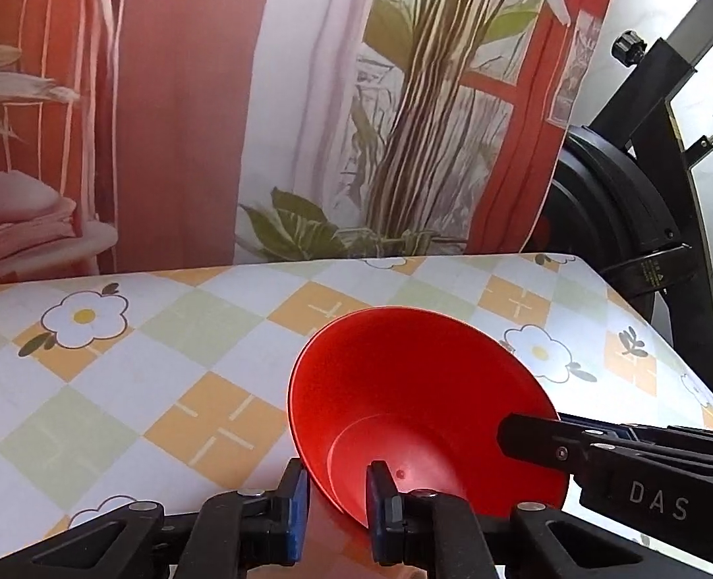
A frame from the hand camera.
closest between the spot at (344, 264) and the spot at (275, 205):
The spot at (344, 264)
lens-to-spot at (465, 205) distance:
57.1 cm
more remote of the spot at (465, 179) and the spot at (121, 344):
The spot at (465, 179)
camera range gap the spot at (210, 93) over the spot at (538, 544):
29.5 cm
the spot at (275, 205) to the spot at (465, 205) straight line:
23.1 cm
